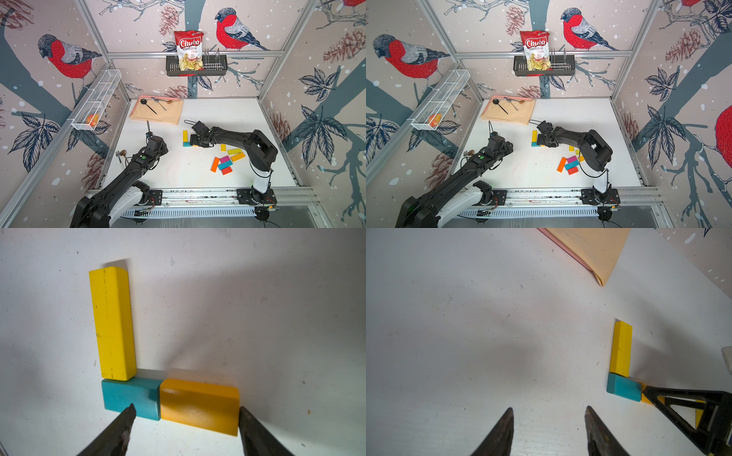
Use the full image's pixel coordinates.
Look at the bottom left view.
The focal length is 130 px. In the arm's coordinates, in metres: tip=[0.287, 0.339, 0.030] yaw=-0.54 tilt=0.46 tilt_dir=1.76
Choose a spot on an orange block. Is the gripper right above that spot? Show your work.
Orange block: at (198, 402)
Spot straight below the gripper: (185, 410)
Gap right in the image ~ 0.011 m
Gap up in the image ~ 0.008 m
Image right, in the arm's axes = (cos(yaw), sin(yaw)) = (cos(-0.54), sin(-0.54)) = (0.858, -0.514)
Image up, in the arm's axes = (-sin(yaw), cos(yaw)) = (0.514, 0.858)
Move = gap right * image right + gap up * image up = 0.011 * (0.858, -0.514) + 0.008 * (0.514, 0.858) = (0.014, 0.001) m
Target = tip + move = (0.287, 0.339) + (0.014, 0.001) = (0.301, 0.340) m
Distance to move = sqrt(0.014**2 + 0.001**2) = 0.014 m
Lined up (within 0.02 m)? 0.014 < 0.02, so yes
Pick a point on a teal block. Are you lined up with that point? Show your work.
Teal block: at (128, 396)
Spot straight below the gripper: (185, 410)
Gap right in the image ~ -0.052 m
Gap up in the image ~ 0.001 m
Image right, in the arm's axes = (cos(yaw), sin(yaw)) = (cos(-0.54), sin(-0.54)) = (0.858, -0.514)
Image up, in the arm's axes = (-sin(yaw), cos(yaw)) = (0.514, 0.858)
Move = gap right * image right + gap up * image up = -0.052 * (0.858, -0.514) + 0.001 * (0.514, 0.858) = (-0.044, 0.028) m
Target = tip + move = (0.287, 0.339) + (-0.044, 0.028) = (0.243, 0.367) m
Distance to move = sqrt((-0.044)**2 + 0.028**2) = 0.052 m
Lined up (within 0.02 m)? 0.052 >= 0.02, so no
